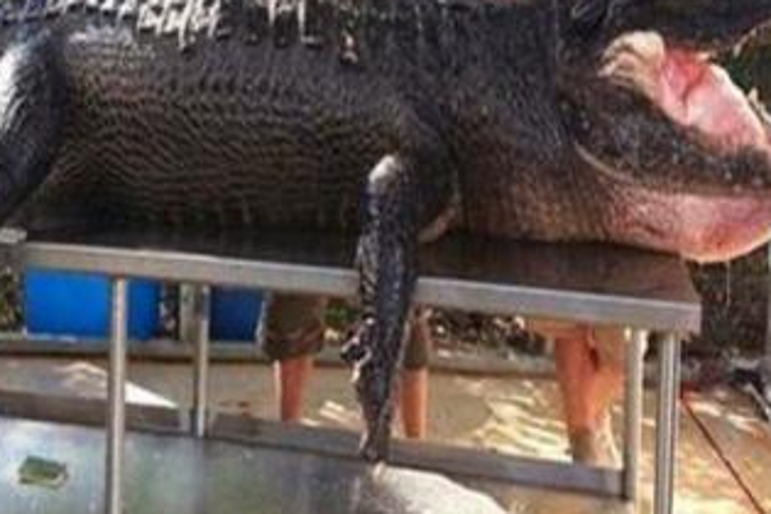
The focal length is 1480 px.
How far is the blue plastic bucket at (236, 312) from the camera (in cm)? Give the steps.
Edge pixels: (236, 288), (236, 342)
Actual size ≈ 15.9 cm
Apparent size = 342 - 288 = 54 px
Depth = focal length · actual size / apparent size = 1480 · 15.9 / 54 = 435.8 cm
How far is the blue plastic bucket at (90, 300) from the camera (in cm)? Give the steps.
Edge pixels: (20, 300), (161, 310)
Actual size ≈ 40.7 cm
Apparent size = √((161 - 20)² + (310 - 300)²) = 141 px
Depth = focal length · actual size / apparent size = 1480 · 40.7 / 141 = 427.2 cm
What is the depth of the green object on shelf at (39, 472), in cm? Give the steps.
Edge pixels: (17, 469), (68, 472)
Actual size ≈ 9.9 cm
Apparent size = √((68 - 17)² + (472 - 469)²) = 51 px
Depth = focal length · actual size / apparent size = 1480 · 9.9 / 51 = 287.3 cm
